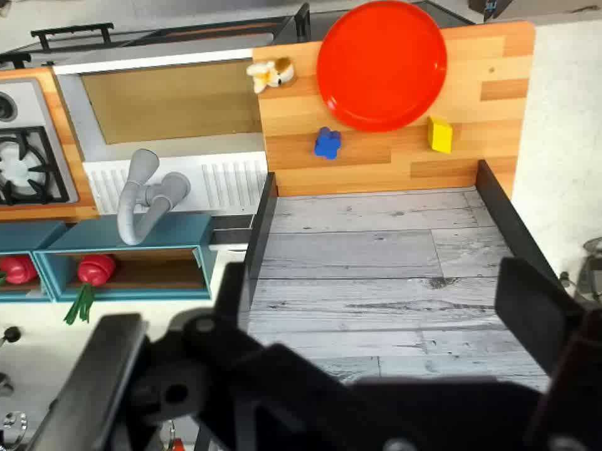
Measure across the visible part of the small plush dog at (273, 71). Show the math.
Real size ≈ 6.3 cm
Edge pixels: (253, 79), (293, 65)
Size in pixels = √((293 − 253)² + (79 − 65)²) = 42 px
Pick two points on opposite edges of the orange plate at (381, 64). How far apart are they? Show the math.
Real size ≈ 17.8 cm
Edge pixels: (316, 65), (446, 65)
Size in pixels = 446 − 316 = 130 px
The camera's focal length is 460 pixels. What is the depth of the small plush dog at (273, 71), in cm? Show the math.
Distance from the camera = focal length × real size ÷ size in pixels = 460 × 6.3 ÷ 42 = 69.0 cm
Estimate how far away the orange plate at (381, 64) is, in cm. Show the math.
Distance from the camera = focal length × real size ÷ size in pixels = 460 × 17.8 ÷ 130 = 63.0 cm
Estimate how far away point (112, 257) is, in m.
0.80
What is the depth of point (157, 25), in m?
1.19
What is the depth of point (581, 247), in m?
1.40
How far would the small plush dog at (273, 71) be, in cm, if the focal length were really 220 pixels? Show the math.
Distance from the camera = focal length × real size ÷ size in pixels = 220 × 6.3 ÷ 42 = 33.0 cm
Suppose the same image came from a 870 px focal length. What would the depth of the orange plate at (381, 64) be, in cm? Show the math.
Distance from the camera = focal length × real size ÷ size in pixels = 870 × 17.8 ÷ 130 = 119.1 cm
